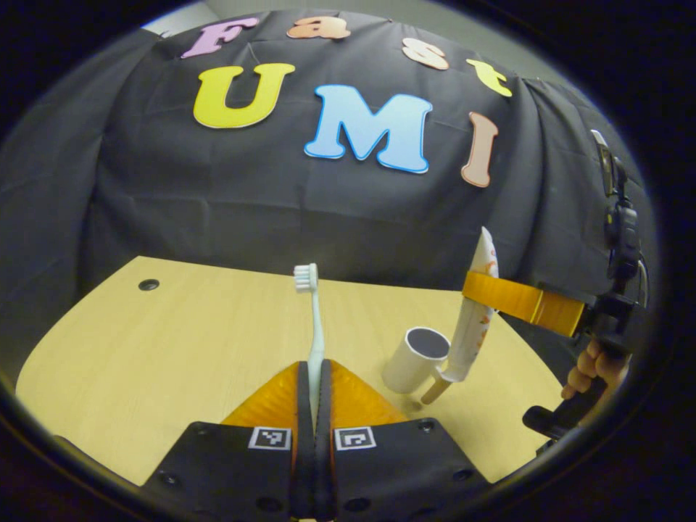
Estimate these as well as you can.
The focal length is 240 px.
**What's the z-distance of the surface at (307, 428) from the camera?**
Approx. 6.7 centimetres

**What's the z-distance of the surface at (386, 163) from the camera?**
Approx. 67.3 centimetres

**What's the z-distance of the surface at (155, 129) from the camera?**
Approx. 48.0 centimetres

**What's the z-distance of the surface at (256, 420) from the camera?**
Approx. 6.9 centimetres

